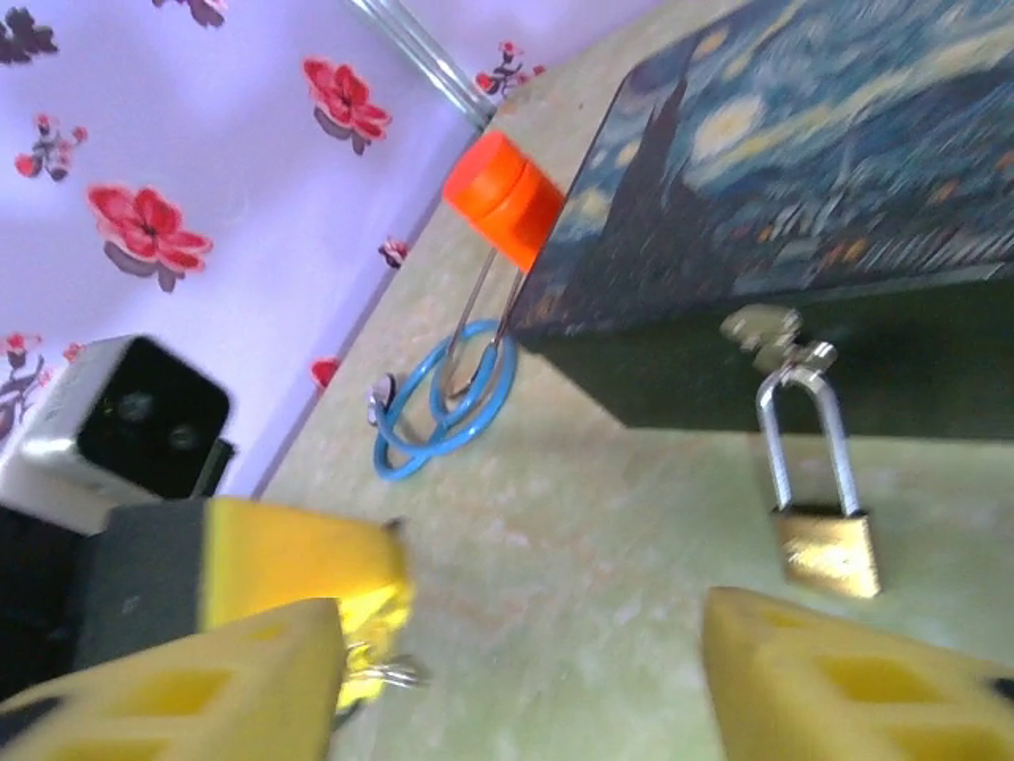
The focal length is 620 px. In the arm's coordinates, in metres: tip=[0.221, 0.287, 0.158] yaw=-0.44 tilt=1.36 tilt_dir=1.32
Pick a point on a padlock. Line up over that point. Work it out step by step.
Padlock: at (827, 549)
Where the gripper would land: below the image
Error right in the image ≈ 0.019 m
Error up in the image ≈ 0.064 m
Image right, in the arm's axes = (cos(yaw), sin(yaw)) = (cos(-0.44), sin(-0.44)) = (0.905, -0.426)
Image up, in the arm's axes = (-sin(yaw), cos(yaw)) = (0.426, 0.905)
Move = error right * image right + error up * image up = 0.019 * (0.905, -0.426) + 0.064 * (0.426, 0.905) = (0.044, 0.050) m
Goal = tip + move = (0.221, 0.287) + (0.044, 0.050) = (0.265, 0.337) m
Length of the move = sqrt(0.044^2 + 0.050^2) = 0.067 m
Lined up already (within 0.02 m)? 0.067 >= 0.02, so no
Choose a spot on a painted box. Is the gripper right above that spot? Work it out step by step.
Painted box: at (824, 141)
Where the gripper would land: below the image
Error right in the image ≈ 0.084 m
Error up in the image ≈ 0.148 m
Image right, in the arm's axes = (cos(yaw), sin(yaw)) = (cos(-0.44), sin(-0.44)) = (0.905, -0.426)
Image up, in the arm's axes = (-sin(yaw), cos(yaw)) = (0.426, 0.905)
Move = error right * image right + error up * image up = 0.084 * (0.905, -0.426) + 0.148 * (0.426, 0.905) = (0.139, 0.098) m
Goal = tip + move = (0.221, 0.287) + (0.139, 0.098) = (0.360, 0.385) m
Length of the move = sqrt(0.139^2 + 0.098^2) = 0.170 m
Lined up (within 0.02 m)? 0.170 >= 0.02, so no
